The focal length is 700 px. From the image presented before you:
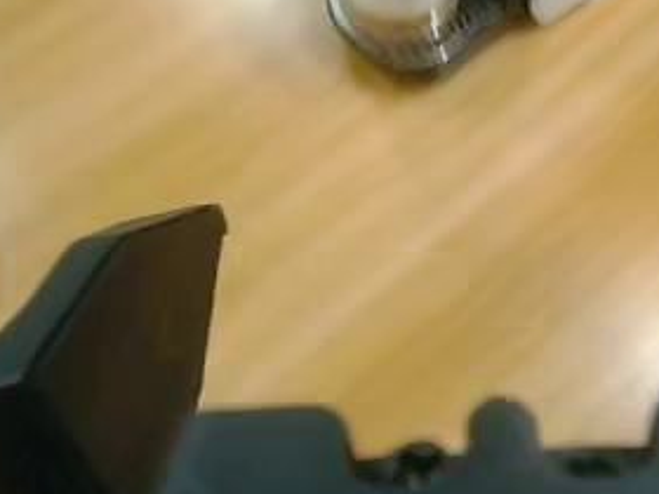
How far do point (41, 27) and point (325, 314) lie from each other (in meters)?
0.243

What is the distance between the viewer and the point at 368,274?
357mm

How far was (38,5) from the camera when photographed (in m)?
0.453

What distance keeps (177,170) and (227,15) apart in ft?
0.338

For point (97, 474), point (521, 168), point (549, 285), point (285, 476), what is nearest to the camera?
point (285, 476)

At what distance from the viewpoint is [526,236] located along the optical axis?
1.151 ft

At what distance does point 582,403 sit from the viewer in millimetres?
313

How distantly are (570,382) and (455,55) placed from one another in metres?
0.185

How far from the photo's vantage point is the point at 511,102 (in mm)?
383

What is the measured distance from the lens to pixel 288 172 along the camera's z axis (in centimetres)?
38.7

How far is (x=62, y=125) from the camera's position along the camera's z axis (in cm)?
41.8

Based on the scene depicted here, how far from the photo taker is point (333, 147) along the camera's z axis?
389 millimetres

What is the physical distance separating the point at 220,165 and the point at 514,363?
0.188 meters

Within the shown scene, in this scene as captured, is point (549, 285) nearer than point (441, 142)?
Yes

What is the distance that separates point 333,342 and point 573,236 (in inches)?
5.26

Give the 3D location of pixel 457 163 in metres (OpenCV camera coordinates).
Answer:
(0.068, -0.045, 0.373)

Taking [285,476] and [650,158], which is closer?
[285,476]

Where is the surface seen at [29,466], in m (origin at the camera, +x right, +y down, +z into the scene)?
(-0.033, 0.025, 0.087)

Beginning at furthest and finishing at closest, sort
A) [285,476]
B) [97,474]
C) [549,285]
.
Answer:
[549,285] > [97,474] > [285,476]

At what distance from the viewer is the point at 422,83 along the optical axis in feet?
1.299

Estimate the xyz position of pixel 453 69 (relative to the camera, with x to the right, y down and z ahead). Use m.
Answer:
(0.069, -0.100, 0.389)

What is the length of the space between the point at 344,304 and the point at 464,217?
7.7cm

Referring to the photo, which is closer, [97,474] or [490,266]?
[97,474]
